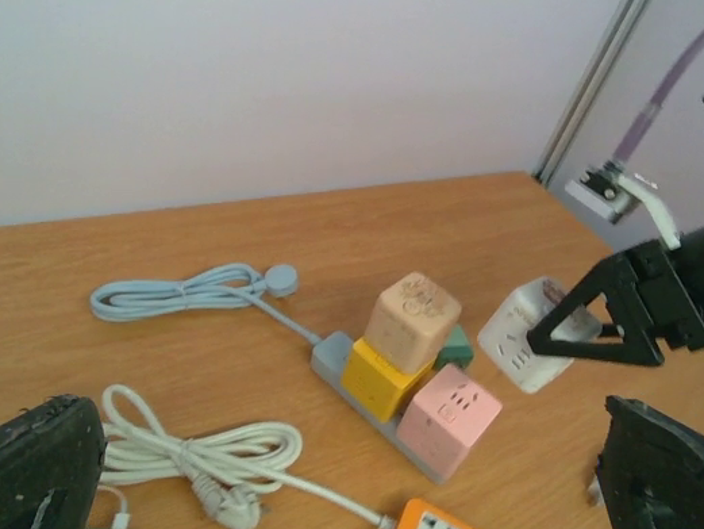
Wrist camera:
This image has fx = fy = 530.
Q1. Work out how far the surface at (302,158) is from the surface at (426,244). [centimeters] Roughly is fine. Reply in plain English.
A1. Estimated: 21 cm.

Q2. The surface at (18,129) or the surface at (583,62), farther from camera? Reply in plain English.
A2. I'd go with the surface at (583,62).

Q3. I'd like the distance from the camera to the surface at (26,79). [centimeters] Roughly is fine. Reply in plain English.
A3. 50 cm from the camera.

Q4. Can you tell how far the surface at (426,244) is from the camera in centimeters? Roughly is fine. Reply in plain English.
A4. 74 cm, roughly.

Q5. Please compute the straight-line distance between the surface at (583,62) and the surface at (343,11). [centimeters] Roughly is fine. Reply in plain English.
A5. ~45 cm

